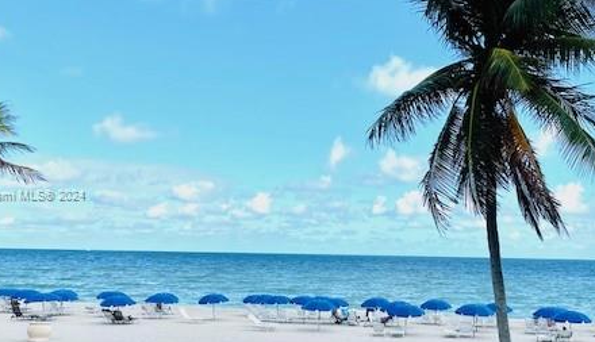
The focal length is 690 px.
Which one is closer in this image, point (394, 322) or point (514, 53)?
point (514, 53)

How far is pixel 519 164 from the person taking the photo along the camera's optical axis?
9431 mm

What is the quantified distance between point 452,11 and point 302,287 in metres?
69.0

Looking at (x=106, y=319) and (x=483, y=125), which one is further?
(x=106, y=319)

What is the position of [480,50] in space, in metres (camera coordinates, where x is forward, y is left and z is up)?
(9.12, -2.42, 1.59)

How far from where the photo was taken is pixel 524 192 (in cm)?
971

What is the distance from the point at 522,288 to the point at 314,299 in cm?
5560

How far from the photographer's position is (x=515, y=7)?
8.23 metres

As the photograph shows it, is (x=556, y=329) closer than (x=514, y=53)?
No

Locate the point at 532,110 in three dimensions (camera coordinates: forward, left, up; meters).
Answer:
(9.06, -3.10, 0.80)

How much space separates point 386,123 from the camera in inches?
391

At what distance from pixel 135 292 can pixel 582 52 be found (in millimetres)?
59074

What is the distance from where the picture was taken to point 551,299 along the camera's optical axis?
2493 inches

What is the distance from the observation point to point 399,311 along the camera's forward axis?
25.2 metres

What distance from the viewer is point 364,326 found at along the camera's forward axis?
28.1 metres

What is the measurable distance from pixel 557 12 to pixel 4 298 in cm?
3276

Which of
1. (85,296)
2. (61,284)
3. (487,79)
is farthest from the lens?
(61,284)

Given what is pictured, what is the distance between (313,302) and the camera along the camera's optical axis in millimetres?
27424

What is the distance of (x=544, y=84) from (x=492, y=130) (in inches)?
38.2

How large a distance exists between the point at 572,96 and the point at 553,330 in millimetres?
17638

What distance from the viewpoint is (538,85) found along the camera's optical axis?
8.70m

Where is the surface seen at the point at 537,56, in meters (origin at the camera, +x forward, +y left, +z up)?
(9.02, -3.15, 1.51)

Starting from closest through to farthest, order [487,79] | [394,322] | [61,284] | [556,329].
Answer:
[487,79] → [556,329] → [394,322] → [61,284]
